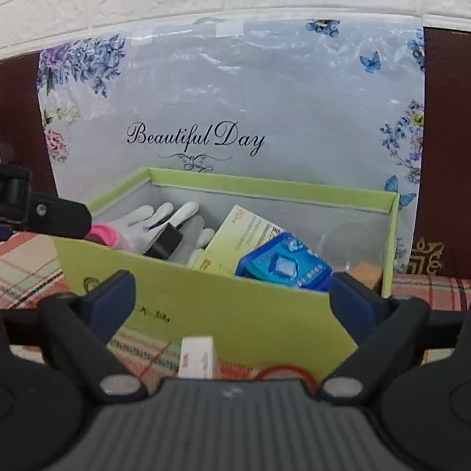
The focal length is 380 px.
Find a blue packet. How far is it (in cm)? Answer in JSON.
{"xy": [285, 262], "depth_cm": 25.6}
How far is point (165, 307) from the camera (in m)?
0.27
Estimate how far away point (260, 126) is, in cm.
37.4
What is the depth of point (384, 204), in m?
0.33
